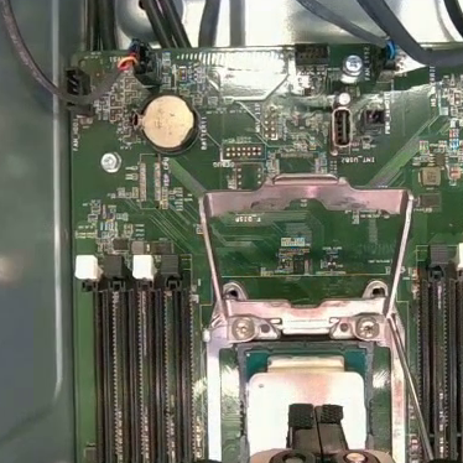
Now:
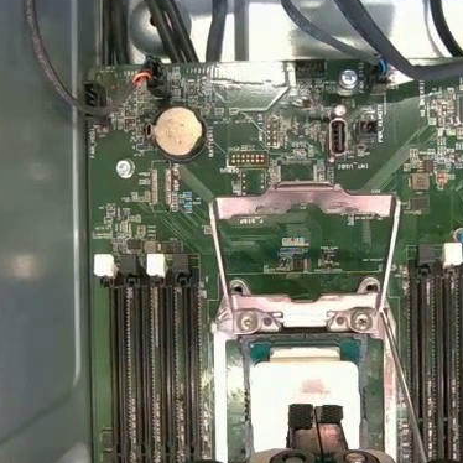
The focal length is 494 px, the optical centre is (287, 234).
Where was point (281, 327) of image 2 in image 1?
[280, 334]
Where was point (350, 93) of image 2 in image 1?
[355, 80]
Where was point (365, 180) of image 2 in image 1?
[371, 174]
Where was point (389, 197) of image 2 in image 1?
[400, 191]
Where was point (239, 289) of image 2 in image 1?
[234, 293]
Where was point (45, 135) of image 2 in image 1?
[20, 125]
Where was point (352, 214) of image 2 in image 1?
[357, 212]
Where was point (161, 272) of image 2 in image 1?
[149, 275]
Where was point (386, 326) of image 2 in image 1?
[394, 333]
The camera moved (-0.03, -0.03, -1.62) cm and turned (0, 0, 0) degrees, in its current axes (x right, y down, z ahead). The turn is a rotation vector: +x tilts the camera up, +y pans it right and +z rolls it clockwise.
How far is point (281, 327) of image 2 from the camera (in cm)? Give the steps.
Same point in image 1: (280, 334)
Lens distortion: small
Corrected for the turn = (280, 334) rotated by (0, 0, 0) degrees = (280, 334)
Disparity in y = 334 − 327 = 7 px, too small to triangulate
Depth by eye ≈ 20.0 cm
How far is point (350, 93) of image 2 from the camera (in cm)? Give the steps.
Same point in image 1: (355, 80)
Lens distortion: small
Corrected for the turn = (355, 80) rotated by (0, 0, 0) degrees = (355, 80)
Disparity in y = 80 − 93 = -13 px
Pixels from centre = 80 − 234 = -154 px
Depth = (focal length × move down − pixels from centre × move ahead) ÷ disparity = (494 × (-0.03) − (-154) × (-1.62)) ÷ (-13) = (-14.82 − 249.48) ÷ (-13) = -264.3 ÷ (-13) = 20.3 cm
